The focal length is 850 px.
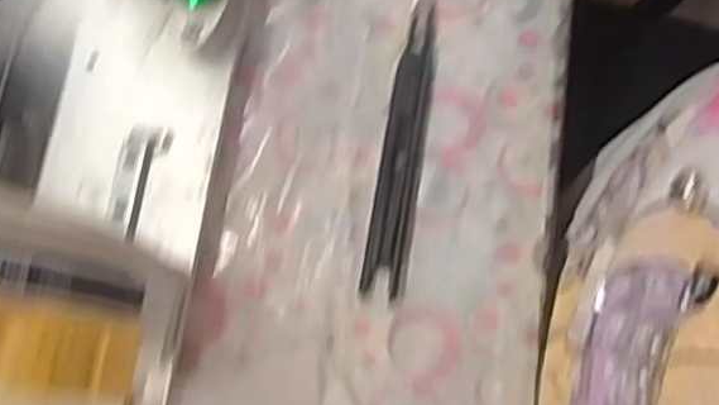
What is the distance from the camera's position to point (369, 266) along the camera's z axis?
40.7 centimetres

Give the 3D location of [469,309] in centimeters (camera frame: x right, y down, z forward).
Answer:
(5.1, 4.9, 39.8)

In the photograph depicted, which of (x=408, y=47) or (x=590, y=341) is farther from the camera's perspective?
(x=408, y=47)

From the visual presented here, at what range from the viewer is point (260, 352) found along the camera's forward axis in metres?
0.40

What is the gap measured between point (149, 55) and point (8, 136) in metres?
0.08

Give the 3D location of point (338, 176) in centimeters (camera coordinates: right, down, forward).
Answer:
(-1.1, -1.3, 41.7)

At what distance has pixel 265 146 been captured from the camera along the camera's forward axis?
1.383 feet

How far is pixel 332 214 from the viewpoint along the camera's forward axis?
0.41 m

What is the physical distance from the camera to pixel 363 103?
0.42 metres

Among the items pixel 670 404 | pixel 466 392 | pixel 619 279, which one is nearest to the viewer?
pixel 670 404

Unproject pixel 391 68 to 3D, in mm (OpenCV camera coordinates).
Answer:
(16, -67, 426)

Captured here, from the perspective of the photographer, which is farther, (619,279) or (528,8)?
(528,8)

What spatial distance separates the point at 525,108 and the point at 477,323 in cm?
10.8

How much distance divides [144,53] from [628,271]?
254mm

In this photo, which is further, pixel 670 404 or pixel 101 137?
pixel 101 137

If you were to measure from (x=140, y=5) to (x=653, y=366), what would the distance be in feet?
0.96

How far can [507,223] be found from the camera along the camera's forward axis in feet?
1.33

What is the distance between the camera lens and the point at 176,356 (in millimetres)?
389

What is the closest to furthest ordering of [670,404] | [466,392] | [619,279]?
[670,404], [619,279], [466,392]

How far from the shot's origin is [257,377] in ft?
1.29

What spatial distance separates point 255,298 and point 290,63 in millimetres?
119

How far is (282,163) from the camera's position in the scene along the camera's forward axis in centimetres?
41.9

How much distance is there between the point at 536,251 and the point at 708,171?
0.13 m
